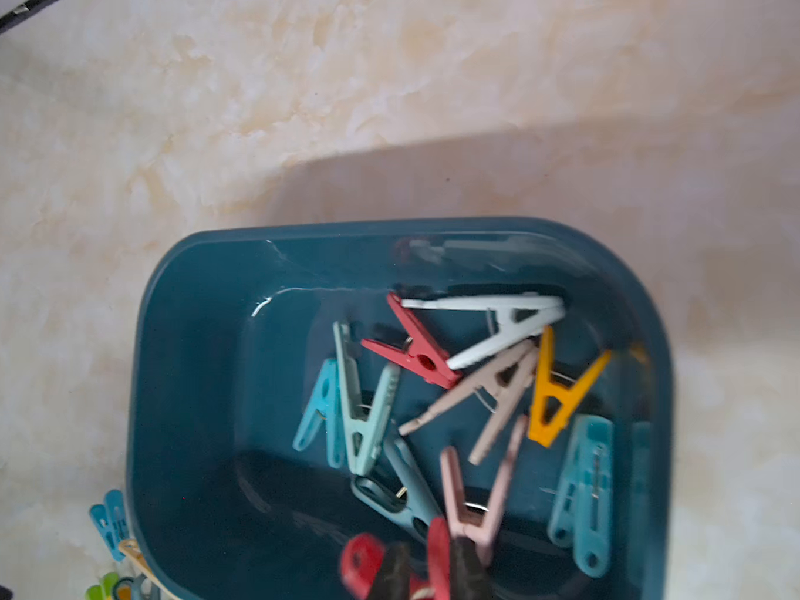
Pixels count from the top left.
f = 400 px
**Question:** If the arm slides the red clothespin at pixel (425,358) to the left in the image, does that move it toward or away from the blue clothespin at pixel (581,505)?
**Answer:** Away from

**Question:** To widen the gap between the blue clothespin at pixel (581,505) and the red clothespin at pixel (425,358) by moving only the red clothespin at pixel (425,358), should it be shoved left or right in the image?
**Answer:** Left

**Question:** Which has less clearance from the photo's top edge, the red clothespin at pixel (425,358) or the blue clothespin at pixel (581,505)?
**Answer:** The red clothespin

